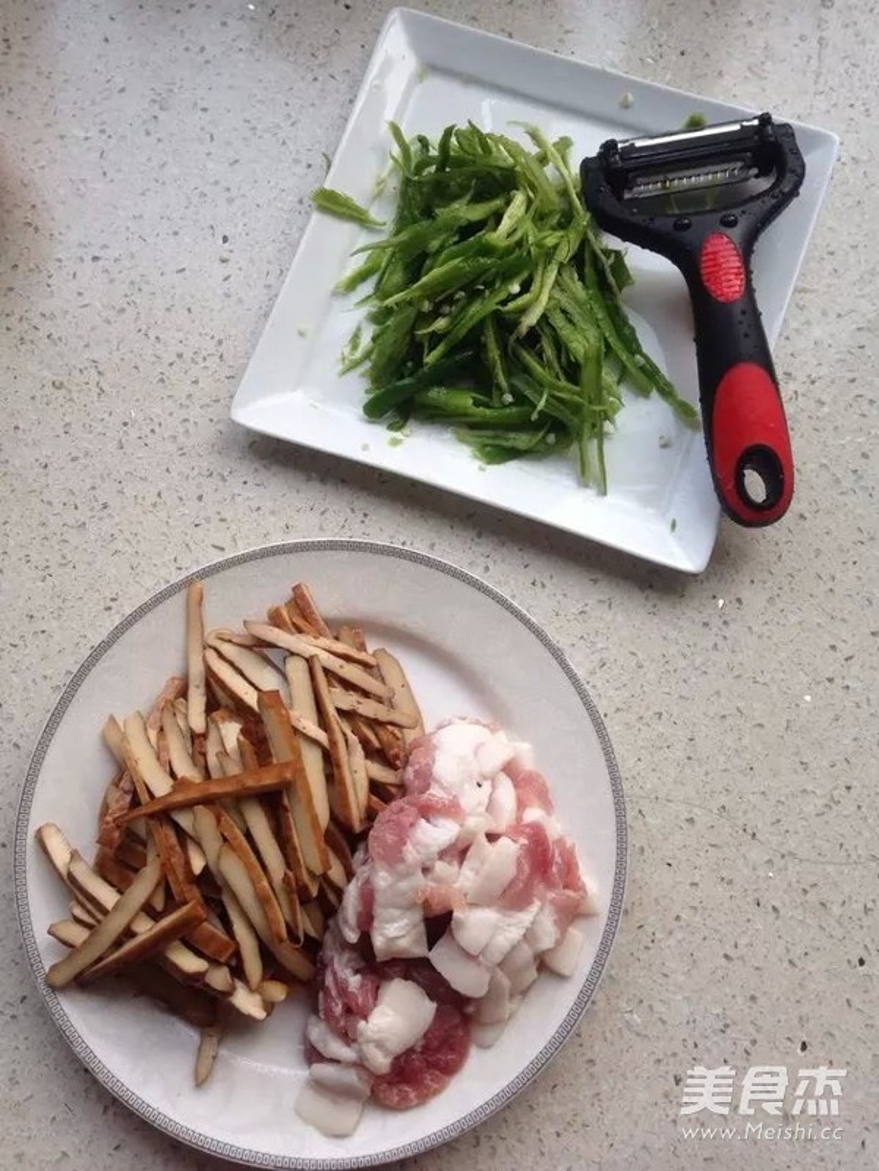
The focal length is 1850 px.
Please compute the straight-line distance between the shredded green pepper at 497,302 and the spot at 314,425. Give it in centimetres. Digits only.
8.9
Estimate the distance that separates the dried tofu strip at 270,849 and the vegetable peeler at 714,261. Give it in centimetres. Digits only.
28.3
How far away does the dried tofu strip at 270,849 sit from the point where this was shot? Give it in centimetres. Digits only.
67.4
